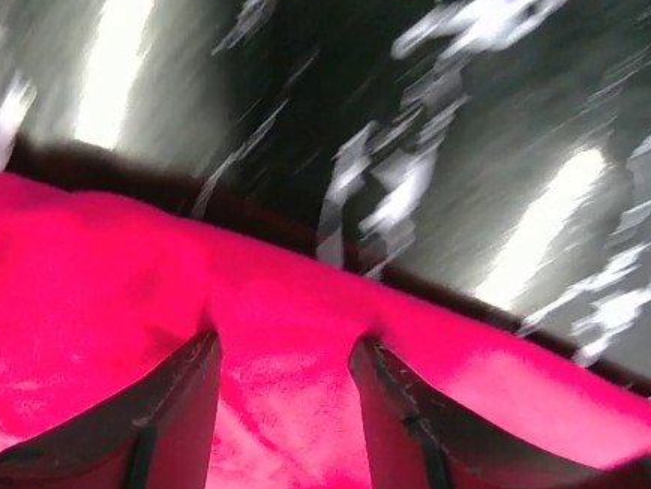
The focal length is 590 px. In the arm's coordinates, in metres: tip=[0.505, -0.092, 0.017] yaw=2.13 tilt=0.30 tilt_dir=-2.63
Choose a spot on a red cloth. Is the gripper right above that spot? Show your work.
Red cloth: at (21, 299)
Going straight down, the gripper lands at: (288, 346)
Offset right in the picture ≈ -0.060 m
Offset up in the picture ≈ 0.021 m
Picture right, in the arm's axes = (cos(yaw), sin(yaw)) = (cos(2.13), sin(2.13)) = (-0.531, 0.848)
Picture up, in the arm's axes = (-sin(yaw), cos(yaw)) = (-0.848, -0.531)
Move = offset right × picture right + offset up × picture up = -0.060 × (-0.531, 0.848) + 0.021 × (-0.848, -0.531) = (0.014, -0.062) m
New position = tip + move = (0.505, -0.092) + (0.014, -0.062) = (0.519, -0.154) m
Distance to move = √(0.014² + (-0.062)²) = 0.064 m
Lined up (within 0.02 m)? 0.064 ≥ 0.02, so no
